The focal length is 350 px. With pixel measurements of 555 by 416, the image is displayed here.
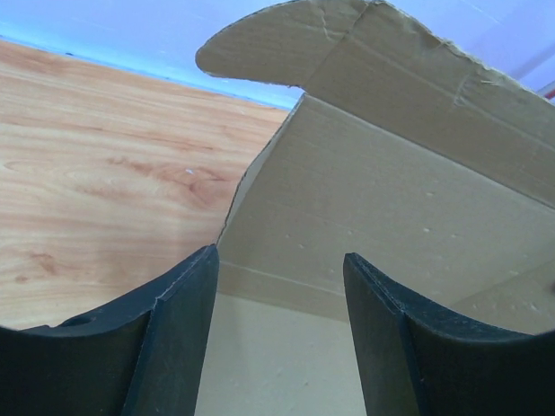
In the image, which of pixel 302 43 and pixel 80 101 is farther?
pixel 80 101

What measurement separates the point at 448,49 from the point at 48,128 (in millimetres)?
360

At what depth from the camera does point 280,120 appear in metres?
0.53

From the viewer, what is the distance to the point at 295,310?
36.2 cm

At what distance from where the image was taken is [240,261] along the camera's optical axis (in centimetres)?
28.4

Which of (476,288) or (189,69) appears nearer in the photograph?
(476,288)

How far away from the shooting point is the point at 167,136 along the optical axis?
0.41m

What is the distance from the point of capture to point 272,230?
0.25 metres

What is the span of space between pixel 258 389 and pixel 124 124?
0.31 m

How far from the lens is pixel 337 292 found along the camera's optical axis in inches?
12.80

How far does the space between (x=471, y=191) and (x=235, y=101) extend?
0.36 m

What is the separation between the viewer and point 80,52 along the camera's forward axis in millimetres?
407

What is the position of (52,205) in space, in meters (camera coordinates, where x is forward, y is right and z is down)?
(0.316, -0.204, -0.002)

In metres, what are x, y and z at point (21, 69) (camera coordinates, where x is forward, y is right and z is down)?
(0.359, -0.262, -0.141)

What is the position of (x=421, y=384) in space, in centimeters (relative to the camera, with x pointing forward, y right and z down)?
(6.5, 2.7, 3.3)

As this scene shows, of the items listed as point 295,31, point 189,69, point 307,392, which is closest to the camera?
point 295,31

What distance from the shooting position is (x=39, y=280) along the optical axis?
285 millimetres

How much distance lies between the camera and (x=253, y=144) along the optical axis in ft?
1.56

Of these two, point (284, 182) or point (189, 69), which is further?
point (189, 69)

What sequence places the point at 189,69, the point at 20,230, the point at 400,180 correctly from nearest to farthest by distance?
the point at 400,180 < the point at 20,230 < the point at 189,69

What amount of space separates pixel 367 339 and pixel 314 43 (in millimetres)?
113

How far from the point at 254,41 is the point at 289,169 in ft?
0.27

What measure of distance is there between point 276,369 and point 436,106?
27.6 cm
